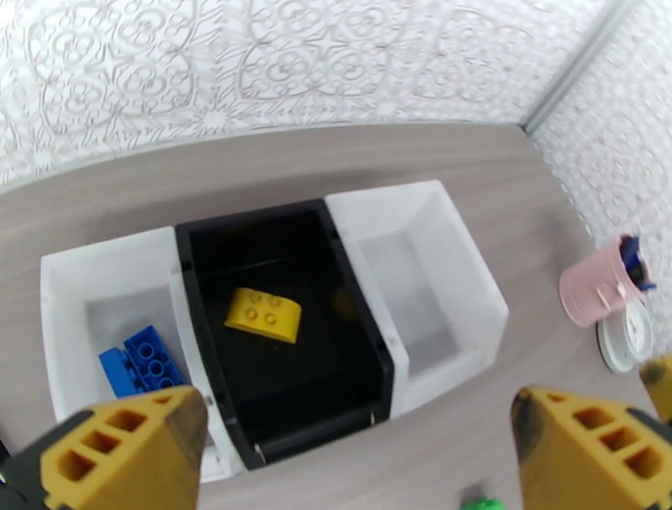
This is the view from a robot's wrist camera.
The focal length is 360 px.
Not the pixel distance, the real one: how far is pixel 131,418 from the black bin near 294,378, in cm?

I'd say 21.8 cm.

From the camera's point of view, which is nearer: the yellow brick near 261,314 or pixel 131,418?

It looks like pixel 131,418 is nearer.

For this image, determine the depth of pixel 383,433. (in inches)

Maybe 10.8 in.

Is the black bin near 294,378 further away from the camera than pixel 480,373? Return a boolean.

false

